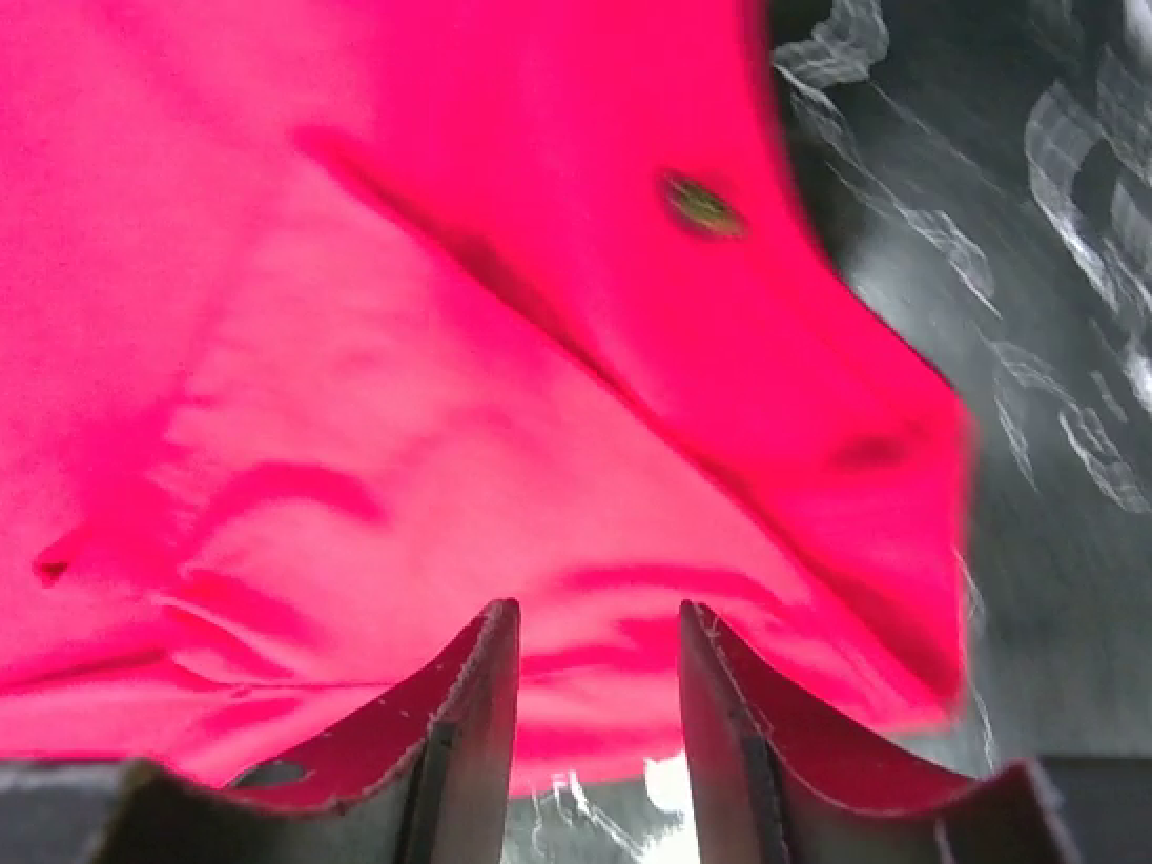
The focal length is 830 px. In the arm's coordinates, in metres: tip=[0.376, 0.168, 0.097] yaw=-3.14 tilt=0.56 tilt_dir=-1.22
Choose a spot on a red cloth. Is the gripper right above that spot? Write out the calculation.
Red cloth: at (337, 341)
Spot straight below the gripper: (661, 486)
Gap right in the image ≈ -0.092 m
Gap up in the image ≈ 0.036 m
Image right, in the arm's axes = (cos(yaw), sin(yaw)) = (cos(-3.14), sin(-3.14)) = (-1.000, -0.002)
Image up, in the arm's axes = (-sin(yaw), cos(yaw)) = (0.002, -1.000)
Move = gap right × image right + gap up × image up = -0.092 × (-1.000, -0.002) + 0.036 × (0.002, -1.000) = (0.092, -0.036) m
Goal = tip + move = (0.376, 0.168) + (0.092, -0.036) = (0.468, 0.132) m
Length of the move = √(0.092² + (-0.036)²) = 0.099 m
Lined up (within 0.02 m)? 0.099 ≥ 0.02, so no
